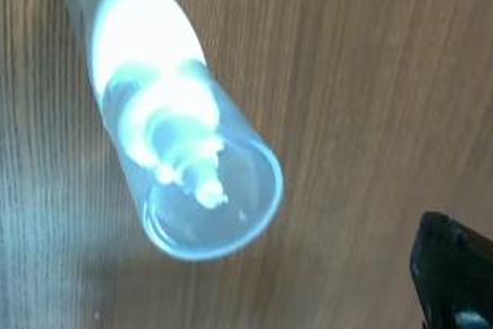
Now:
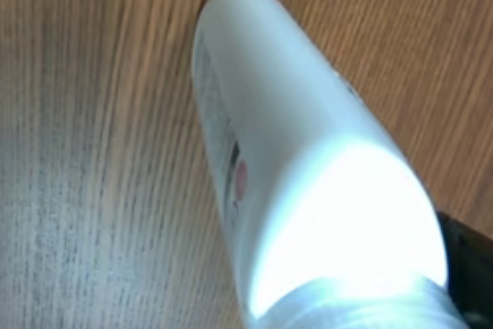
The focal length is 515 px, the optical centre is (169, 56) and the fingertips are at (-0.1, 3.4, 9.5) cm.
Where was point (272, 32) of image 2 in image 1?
out of view
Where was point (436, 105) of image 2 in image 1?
[249, 2]
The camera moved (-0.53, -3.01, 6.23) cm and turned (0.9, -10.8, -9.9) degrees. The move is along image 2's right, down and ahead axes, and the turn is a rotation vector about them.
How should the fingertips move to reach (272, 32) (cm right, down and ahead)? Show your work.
Match in image 1: out of view, so can't triangulate
Estimated depth ≈ 12.2 cm
Right of the camera = (x - centre x) × depth / focal length = (272 - 169) × 12.2 / 515 = 2.4 cm
Down from the camera = (y - centre y) × depth / focal length = (32 - 56) × 12.2 / 515 = -0.6 cm
Offset = (right, down, depth) - fingertips = (2.4, -0.6, 12.2) - (-0.1, 3.4, 9.5) = (2.5, -4.0, 2.7) cm
If I closed now, would that point be between the fingertips? no
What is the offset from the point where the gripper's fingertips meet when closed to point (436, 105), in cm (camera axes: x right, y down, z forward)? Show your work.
Match in image 1: (249, 2)
Lens distortion: small
Corrected for the turn = (249, 2) rotated by (-0.9, 10.8, 9.9) degrees = (360, 32)
Shift in x = 360 - 436 = -76 px
Pixels from centre = 360 - 169 = 191 px
Depth = (focal length × move right - pixels from centre × move ahead) / shift = (515 × (-0.53) - 191 × 6.23) / (-76) = (-272.95 - 1189.93) / (-76) = -1462.88 / (-76) = 19.2 cm
Right of the camera = (x - centre x) × depth / focal length = (436 - 169) × 19.2 / 515 = 10.0 cm
Down from the camera = (y - centre y) × depth / focal length = (105 - 56) × 19.2 / 515 = 1.8 cm
Offset = (right, down, depth) - fingertips = (10.0, 1.8, 19.2) - (-0.1, 3.4, 9.5) = (10.1, -1.6, 9.7) cm
If I closed now, would that point be between the fingertips? no
